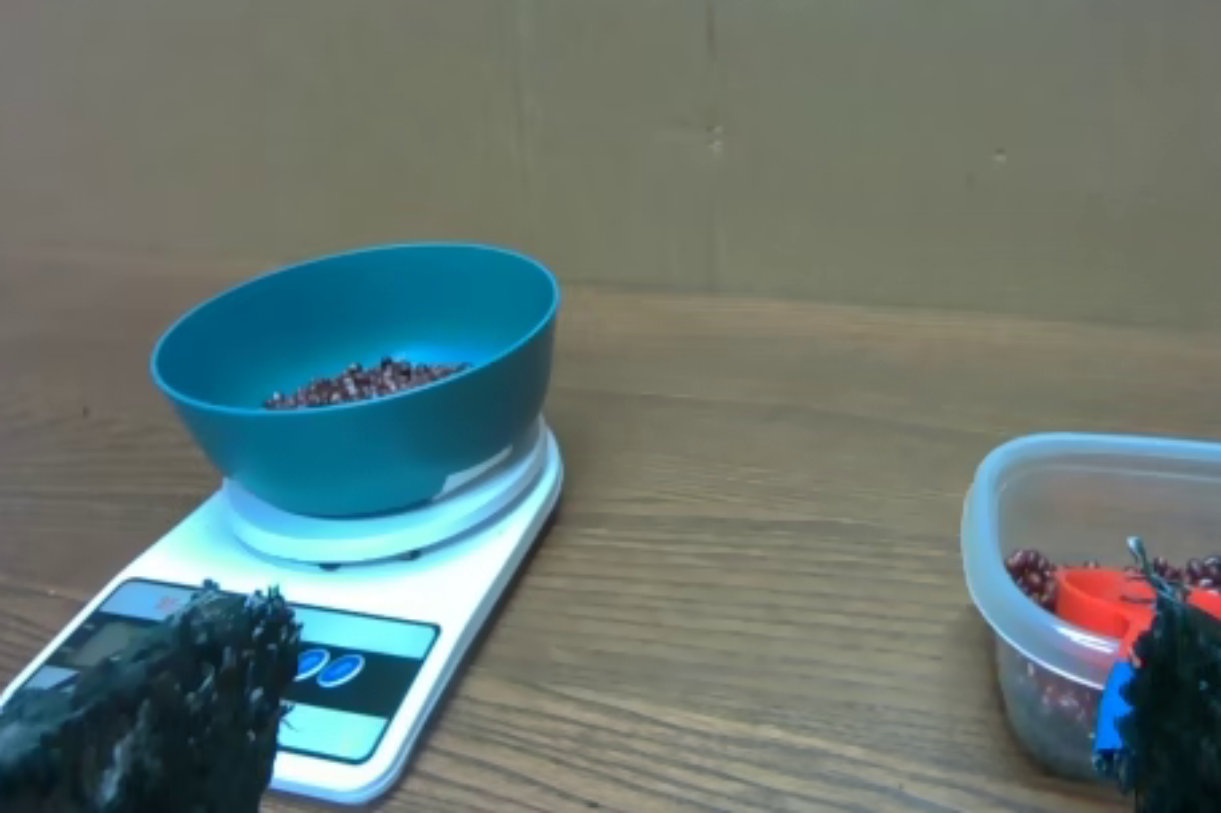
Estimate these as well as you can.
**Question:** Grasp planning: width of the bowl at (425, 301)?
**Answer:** 13.7 centimetres

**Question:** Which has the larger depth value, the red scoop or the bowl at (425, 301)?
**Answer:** the bowl

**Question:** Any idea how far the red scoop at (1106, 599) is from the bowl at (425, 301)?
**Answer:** 34.5 centimetres

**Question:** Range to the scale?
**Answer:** 34.1 centimetres

